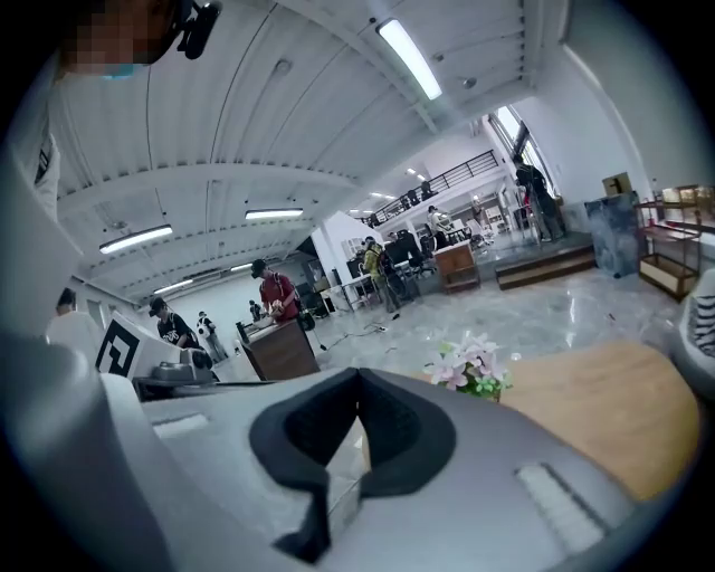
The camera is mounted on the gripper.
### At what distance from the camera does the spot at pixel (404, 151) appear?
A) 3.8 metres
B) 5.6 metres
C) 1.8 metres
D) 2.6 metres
D

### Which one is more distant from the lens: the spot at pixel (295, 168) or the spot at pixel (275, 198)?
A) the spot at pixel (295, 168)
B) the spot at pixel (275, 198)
B

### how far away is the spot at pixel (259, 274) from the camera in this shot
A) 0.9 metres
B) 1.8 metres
B

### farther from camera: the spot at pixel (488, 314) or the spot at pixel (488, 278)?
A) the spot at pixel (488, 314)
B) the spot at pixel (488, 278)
B

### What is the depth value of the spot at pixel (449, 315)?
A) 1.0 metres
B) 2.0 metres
B

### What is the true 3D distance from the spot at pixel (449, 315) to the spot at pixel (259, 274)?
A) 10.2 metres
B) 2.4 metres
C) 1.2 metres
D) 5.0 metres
B

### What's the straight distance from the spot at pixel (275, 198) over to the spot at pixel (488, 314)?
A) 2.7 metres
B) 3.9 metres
B

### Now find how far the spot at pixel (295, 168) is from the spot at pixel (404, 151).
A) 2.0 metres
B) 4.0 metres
A

